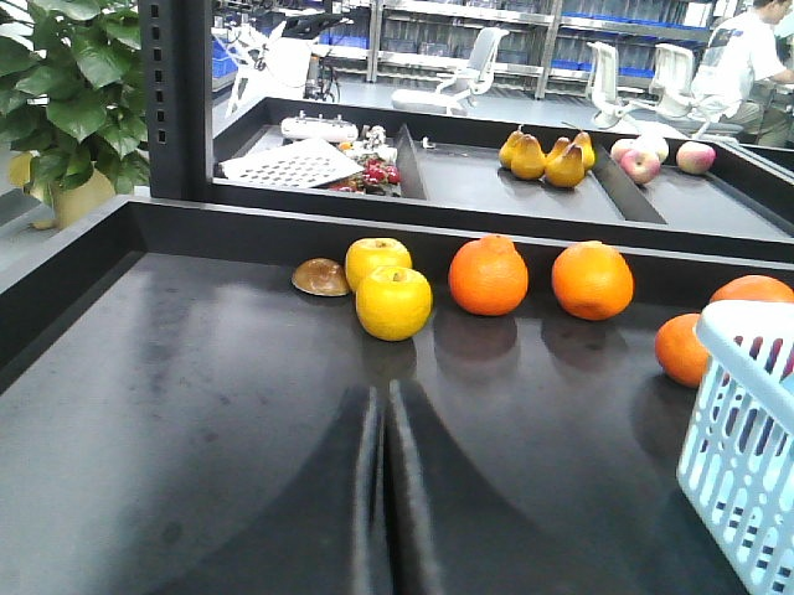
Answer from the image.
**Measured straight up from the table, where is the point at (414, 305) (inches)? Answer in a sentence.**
Measured up from the table, the point at (414, 305) is at 1.9 in.

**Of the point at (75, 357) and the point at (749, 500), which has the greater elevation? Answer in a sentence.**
The one that's higher is the point at (749, 500).

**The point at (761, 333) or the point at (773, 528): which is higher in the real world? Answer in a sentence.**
The one that's higher is the point at (761, 333).

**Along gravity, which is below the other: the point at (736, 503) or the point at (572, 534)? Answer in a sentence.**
The one that's lower is the point at (572, 534).

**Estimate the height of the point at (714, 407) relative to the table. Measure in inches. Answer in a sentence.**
The point at (714, 407) is 3.8 in above the table.

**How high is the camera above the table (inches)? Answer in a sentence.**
The lens's height over the table is 13.6 in.

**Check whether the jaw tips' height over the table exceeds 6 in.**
Yes.

